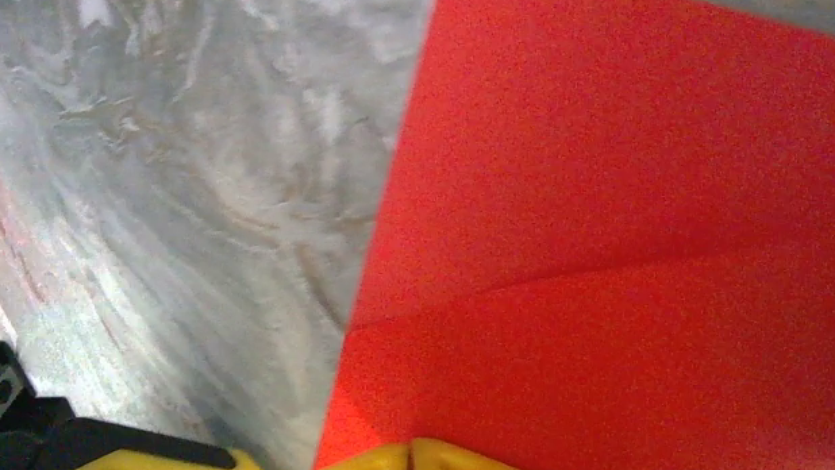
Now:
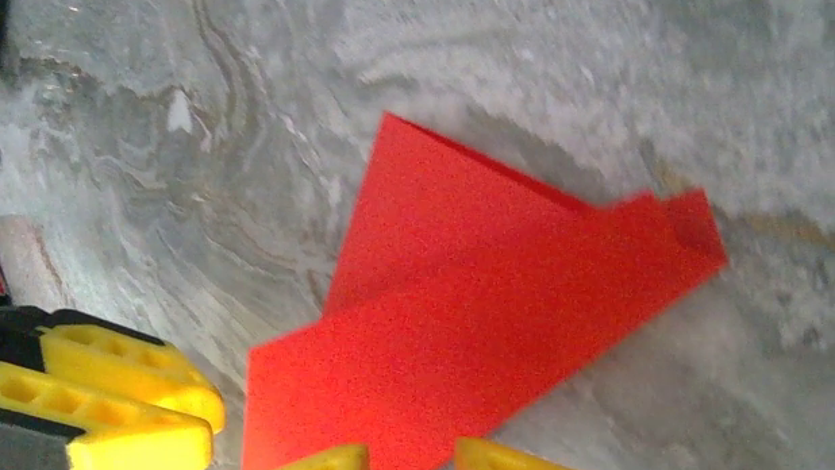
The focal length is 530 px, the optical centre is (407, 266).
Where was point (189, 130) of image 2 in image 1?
[108, 22]
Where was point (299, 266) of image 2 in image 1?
[282, 236]
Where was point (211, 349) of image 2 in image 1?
[177, 335]
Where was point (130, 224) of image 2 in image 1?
[61, 162]
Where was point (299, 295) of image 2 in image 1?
[286, 279]
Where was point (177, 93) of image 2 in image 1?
out of view
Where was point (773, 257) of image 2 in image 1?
out of view
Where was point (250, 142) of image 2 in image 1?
[192, 36]
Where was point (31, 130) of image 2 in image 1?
out of view
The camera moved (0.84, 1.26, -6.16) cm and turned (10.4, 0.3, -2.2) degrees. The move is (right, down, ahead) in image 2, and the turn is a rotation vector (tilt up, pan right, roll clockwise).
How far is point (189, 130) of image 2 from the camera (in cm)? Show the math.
In image 1: (108, 22)
Lens distortion: small
Without the rotation = (108, 22) rotated by (-10.4, -0.3, 2.2) degrees = (131, 120)
Parallax in x = 131 - 189 = -58 px
Pixels from centre = 131 - 407 = -276 px
Depth = (focal length * move right - pixels from centre * move ahead) / parallax = (530 * 0.84 - (-276) * (-6.16)) / (-58) = (445.2 - 1700.16) / (-58) = -1254.96 / (-58) = 21.6 cm
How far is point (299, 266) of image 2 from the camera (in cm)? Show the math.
In image 1: (282, 236)
Lens distortion: small
Without the rotation = (282, 236) rotated by (-10.4, -0.3, 2.2) degrees = (278, 328)
Parallax in y = 328 - 266 = 62 px
Pixels from centre = 328 - 266 = 62 px
Depth = (focal length * move down - pixels from centre * move ahead) / parallax = (530 * 1.26 - 62 * (-6.16)) / 62 = (667.8 - (-381.92)) / 62 = 1049.72 / 62 = 16.9 cm
